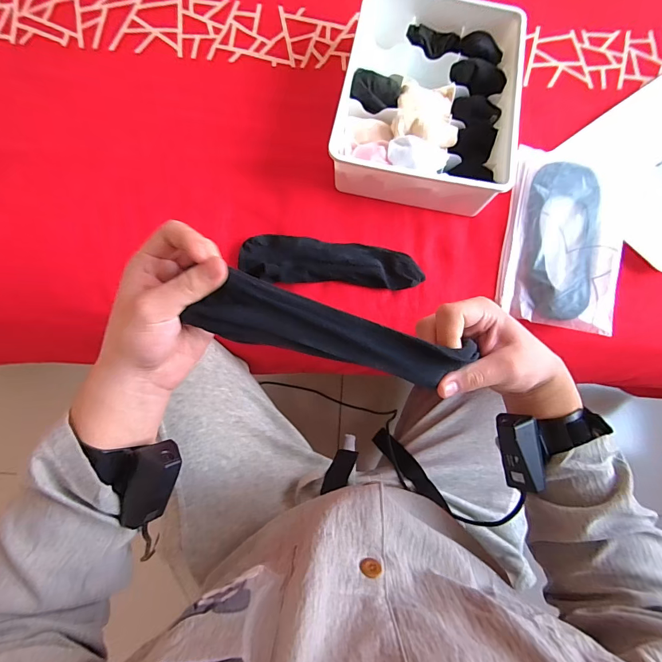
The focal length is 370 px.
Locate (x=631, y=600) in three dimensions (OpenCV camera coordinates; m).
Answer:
(0.250, 0.224, 0.306)

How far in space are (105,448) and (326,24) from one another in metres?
0.640

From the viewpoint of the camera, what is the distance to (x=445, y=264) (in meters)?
0.469

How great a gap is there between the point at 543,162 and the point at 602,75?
0.219 meters

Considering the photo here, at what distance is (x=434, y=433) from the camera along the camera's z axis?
60.0 cm

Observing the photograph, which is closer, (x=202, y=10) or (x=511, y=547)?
(x=511, y=547)

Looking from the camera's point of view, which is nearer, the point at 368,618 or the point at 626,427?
the point at 368,618

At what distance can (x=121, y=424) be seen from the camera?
11.65 inches

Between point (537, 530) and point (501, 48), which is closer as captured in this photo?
point (537, 530)

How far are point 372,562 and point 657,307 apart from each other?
465mm

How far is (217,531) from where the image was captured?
42.9cm

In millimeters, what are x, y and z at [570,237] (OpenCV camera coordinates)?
(291, -113, 447)

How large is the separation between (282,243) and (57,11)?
52.4cm

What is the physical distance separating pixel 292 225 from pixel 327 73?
24.9 cm

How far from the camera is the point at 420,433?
607mm

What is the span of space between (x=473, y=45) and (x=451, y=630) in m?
0.644

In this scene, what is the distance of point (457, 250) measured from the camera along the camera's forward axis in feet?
1.553

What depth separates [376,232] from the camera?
475 millimetres

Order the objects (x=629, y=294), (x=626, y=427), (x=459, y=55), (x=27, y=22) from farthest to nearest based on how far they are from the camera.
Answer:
(x=626, y=427)
(x=27, y=22)
(x=459, y=55)
(x=629, y=294)

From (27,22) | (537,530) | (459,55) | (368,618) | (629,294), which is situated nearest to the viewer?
(368,618)

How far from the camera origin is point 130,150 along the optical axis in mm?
496

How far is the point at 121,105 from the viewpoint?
51.5 centimetres

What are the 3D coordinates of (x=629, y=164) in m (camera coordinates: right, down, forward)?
(0.416, -0.232, 0.513)
